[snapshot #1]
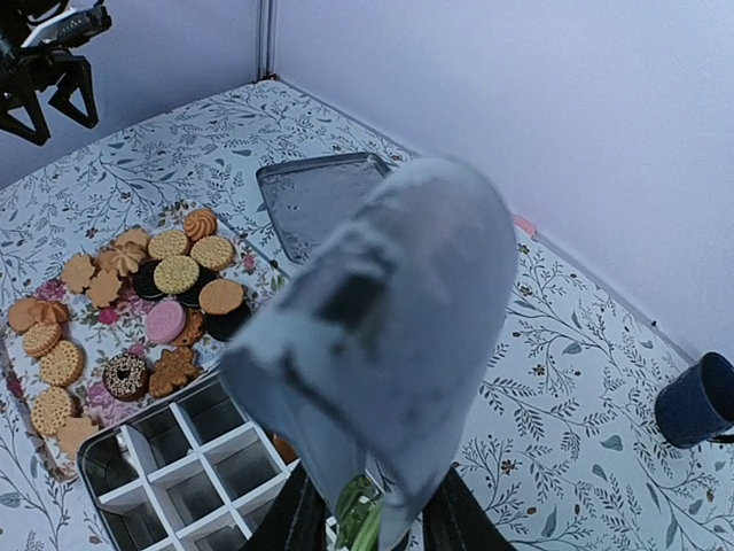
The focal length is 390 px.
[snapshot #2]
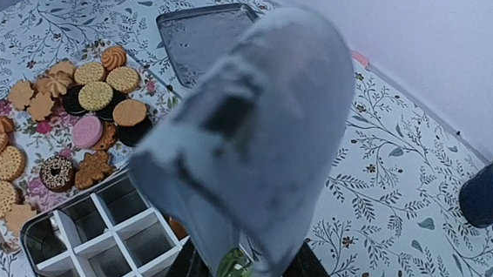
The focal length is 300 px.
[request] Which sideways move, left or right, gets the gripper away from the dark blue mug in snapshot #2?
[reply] Left.
